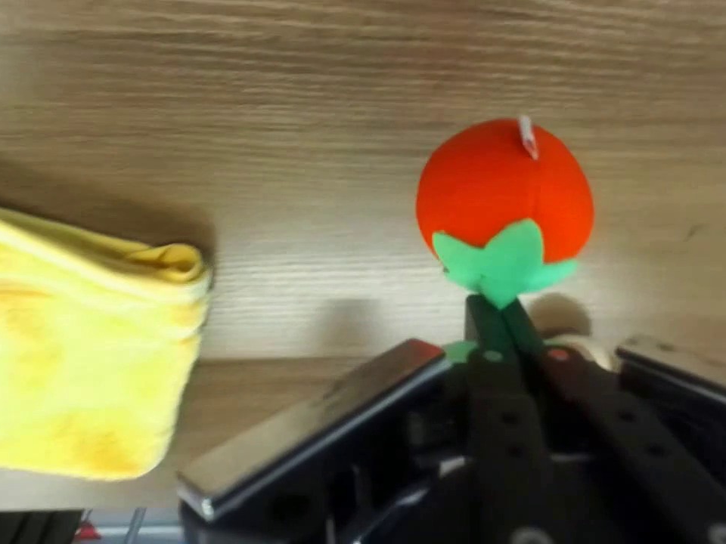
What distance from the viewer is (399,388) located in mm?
111

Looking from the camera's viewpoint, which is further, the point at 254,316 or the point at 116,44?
the point at 254,316

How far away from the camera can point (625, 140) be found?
0.231 m

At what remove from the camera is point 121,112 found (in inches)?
9.28

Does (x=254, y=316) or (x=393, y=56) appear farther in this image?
(x=254, y=316)

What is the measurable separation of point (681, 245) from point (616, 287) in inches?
1.48

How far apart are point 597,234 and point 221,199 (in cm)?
17.9

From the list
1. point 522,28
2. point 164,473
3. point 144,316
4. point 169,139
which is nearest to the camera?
point 522,28

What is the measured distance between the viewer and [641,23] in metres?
0.201

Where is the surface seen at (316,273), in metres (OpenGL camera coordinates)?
(-0.023, -0.001, -0.286)

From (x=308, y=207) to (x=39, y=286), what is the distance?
0.446 ft

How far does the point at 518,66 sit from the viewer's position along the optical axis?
0.214 m

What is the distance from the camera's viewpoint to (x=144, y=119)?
23.7cm

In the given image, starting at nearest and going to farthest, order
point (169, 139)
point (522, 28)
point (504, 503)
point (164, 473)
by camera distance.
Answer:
point (504, 503) < point (522, 28) < point (169, 139) < point (164, 473)

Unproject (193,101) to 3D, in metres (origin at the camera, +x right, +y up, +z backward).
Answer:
(-0.068, 0.069, -0.231)

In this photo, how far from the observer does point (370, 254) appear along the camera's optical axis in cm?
27.6

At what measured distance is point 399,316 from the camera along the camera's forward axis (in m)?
0.303

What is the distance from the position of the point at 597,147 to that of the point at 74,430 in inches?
12.47

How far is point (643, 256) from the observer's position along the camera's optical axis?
269 millimetres

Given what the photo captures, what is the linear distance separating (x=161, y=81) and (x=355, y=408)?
17.7cm

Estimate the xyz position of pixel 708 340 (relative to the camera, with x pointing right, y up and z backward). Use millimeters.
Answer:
(198, -39, -303)

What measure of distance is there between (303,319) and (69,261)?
11.4 cm
